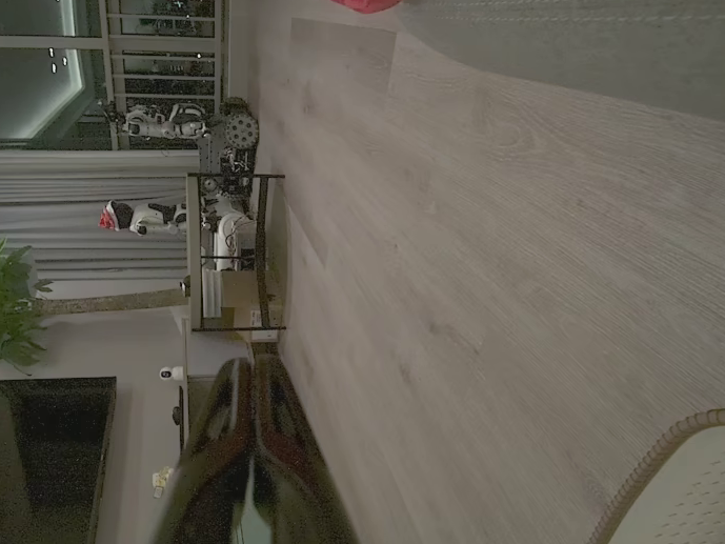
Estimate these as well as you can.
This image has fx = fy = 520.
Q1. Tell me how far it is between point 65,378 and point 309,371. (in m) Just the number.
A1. 1.64

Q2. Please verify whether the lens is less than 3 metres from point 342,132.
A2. yes

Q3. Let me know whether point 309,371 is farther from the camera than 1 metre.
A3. yes

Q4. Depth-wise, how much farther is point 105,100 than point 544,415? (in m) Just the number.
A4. 2.78

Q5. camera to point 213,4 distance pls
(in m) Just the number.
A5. 3.56

